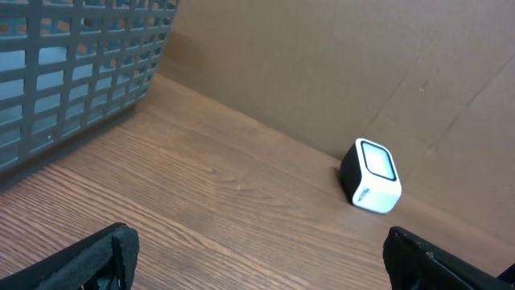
Horizontal direction for moving the basket at 83,45 to the white barcode scanner? (left/right)
right
With the basket at 83,45 as the destination, does the white barcode scanner travel closer to the camera or farther from the camera?
closer
Is the white barcode scanner less broad than 4.9 cm? Return a boolean.
false
